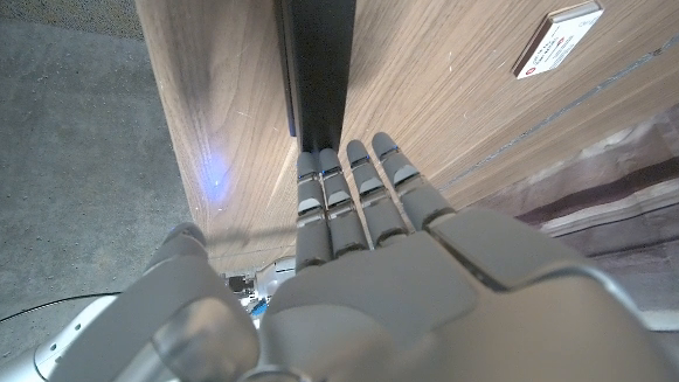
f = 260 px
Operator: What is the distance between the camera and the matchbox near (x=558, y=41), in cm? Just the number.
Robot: 21.6
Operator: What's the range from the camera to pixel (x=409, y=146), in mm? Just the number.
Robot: 346
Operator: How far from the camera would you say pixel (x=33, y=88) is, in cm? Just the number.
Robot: 98.7
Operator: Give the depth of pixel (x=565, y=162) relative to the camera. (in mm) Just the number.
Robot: 577
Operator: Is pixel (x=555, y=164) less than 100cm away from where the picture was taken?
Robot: yes
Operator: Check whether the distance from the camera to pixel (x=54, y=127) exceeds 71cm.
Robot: yes
